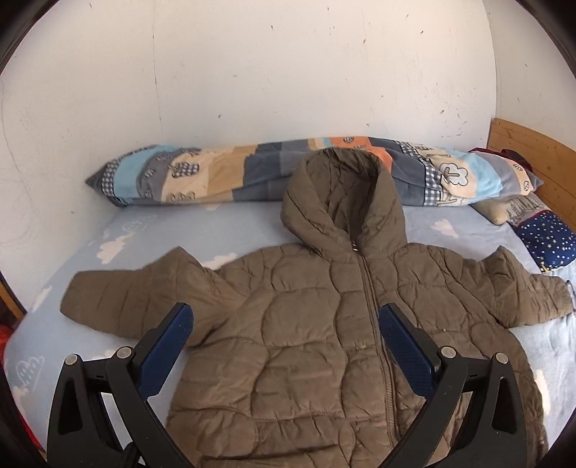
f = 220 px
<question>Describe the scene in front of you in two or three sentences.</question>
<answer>A brown hooded jacket lies spread out on a light blue surface that looks like a bed, with its sleeves stretched to either side. Behind it, a long patterned bolster runs along a plain white wall, with more patterned fabric to the right. My two dark gripper arms reach in from the bottom of the view.</answer>
<question>How far off is the light blue bed @ [179, 234] from the spot at pixel [199, 248]? Measure in inches. Roughly is fine.</question>
<answer>4 inches</answer>
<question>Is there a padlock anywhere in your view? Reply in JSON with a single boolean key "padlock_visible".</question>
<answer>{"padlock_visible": false}</answer>
<question>distance from camera to the light blue bed @ [179, 234]? Measure in inches. Roughly is fine.</question>
<answer>21 inches</answer>
<question>Tell me the distance from the camera to the long patchwork bolster @ [223, 176]. Measure in inches. Roughly is fine.</question>
<answer>25 inches</answer>
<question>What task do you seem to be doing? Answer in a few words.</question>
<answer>Probably folding a garment</answer>
